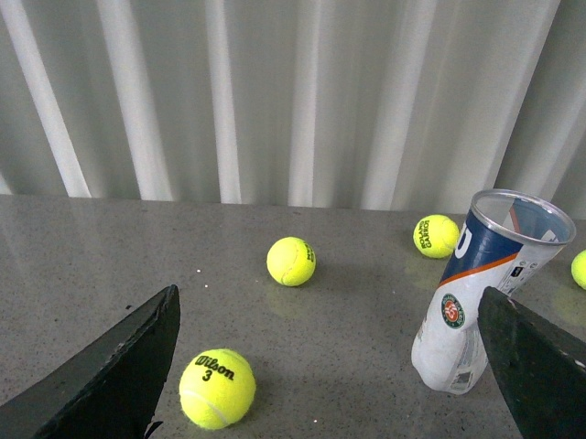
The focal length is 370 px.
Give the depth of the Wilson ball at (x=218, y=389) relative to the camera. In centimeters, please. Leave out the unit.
31.1

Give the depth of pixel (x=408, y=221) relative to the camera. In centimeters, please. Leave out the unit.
69.6

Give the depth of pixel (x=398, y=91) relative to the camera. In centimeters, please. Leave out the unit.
59.6

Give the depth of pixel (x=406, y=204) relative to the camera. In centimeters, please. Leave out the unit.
73.1

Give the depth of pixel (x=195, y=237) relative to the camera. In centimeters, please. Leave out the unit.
60.9

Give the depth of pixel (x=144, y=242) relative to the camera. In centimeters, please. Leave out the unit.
58.8

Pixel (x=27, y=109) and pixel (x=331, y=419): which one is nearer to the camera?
pixel (x=331, y=419)

